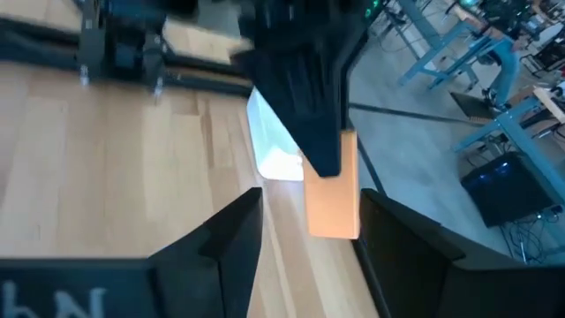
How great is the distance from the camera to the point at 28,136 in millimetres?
366

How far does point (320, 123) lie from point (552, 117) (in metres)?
3.193

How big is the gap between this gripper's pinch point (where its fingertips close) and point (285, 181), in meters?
0.416

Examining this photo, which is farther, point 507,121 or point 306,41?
point 507,121

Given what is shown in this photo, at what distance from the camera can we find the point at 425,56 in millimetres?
3025

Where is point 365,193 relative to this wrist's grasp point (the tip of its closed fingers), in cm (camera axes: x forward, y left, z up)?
(-0.7, -2.0, 0.5)

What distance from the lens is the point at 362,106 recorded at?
257.9 centimetres

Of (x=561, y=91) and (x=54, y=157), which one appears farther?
(x=561, y=91)

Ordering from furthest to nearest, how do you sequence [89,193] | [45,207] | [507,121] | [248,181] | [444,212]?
[507,121]
[444,212]
[248,181]
[89,193]
[45,207]

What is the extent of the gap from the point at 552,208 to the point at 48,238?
289.3 cm

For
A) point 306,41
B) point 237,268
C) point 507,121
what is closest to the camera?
point 237,268

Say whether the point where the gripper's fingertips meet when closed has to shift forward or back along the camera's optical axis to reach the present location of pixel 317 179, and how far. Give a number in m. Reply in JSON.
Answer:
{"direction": "forward", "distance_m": 0.055}

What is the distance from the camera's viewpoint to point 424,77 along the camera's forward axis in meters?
3.659

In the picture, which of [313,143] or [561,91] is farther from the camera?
[561,91]

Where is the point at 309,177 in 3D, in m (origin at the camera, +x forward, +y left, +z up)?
(0.165, -0.016, -0.012)

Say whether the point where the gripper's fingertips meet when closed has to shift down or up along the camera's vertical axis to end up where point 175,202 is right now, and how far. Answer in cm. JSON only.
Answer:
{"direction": "down", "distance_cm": 4.8}

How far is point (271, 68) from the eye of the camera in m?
0.145

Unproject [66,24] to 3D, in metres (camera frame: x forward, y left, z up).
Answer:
(0.488, 0.372, 0.229)

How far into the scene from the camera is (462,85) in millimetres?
3976

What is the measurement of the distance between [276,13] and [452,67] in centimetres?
399.3

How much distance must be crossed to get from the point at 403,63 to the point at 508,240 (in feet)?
7.495

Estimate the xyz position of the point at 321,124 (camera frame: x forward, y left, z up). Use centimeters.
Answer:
(15.4, -2.2, 1.7)

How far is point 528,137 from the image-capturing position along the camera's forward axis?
7.812 ft

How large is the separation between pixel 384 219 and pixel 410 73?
11.647ft

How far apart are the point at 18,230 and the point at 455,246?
0.414 meters

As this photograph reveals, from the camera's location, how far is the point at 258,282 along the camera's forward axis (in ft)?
1.312

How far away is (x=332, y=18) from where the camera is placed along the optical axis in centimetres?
11.7
